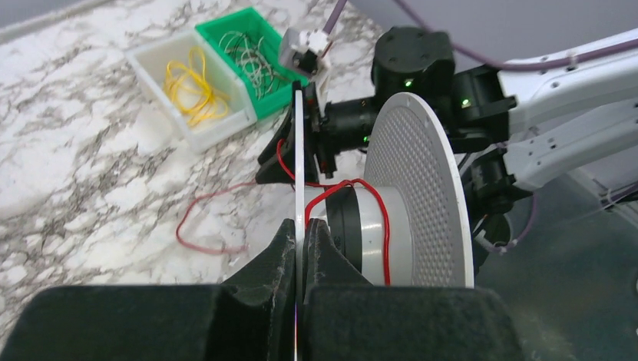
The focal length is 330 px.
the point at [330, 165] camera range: 37.9 centimeters
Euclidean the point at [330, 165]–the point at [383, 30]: 55.6 centimeters
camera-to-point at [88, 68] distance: 56.6 centimeters
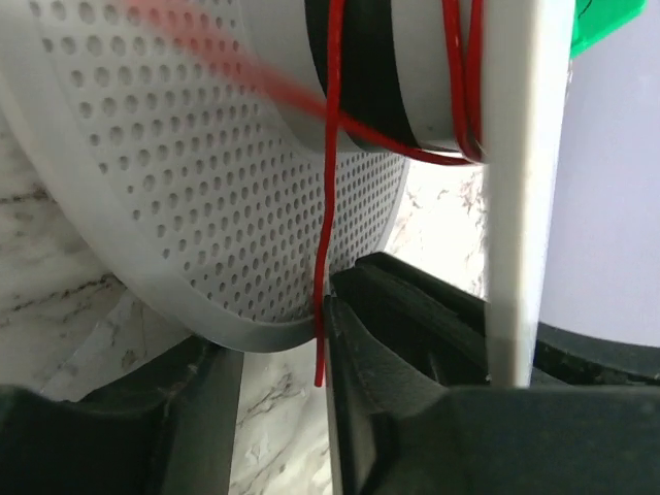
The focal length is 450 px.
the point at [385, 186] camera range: 18.8 centimeters
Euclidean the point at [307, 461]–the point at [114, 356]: 13.5 centimeters
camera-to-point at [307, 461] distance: 21.7 centimeters
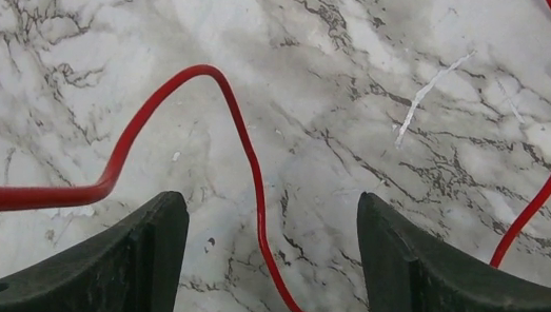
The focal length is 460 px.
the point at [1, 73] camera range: 23.8 centimeters
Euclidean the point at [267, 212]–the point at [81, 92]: 11.0 centimeters
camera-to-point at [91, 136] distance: 21.4 centimeters
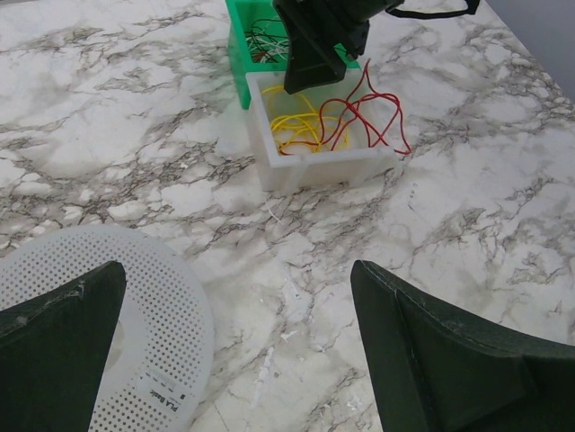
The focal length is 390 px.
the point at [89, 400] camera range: 11.2 centimeters
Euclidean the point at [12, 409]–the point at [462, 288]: 48.3 centimeters
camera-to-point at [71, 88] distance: 45.4 centimeters
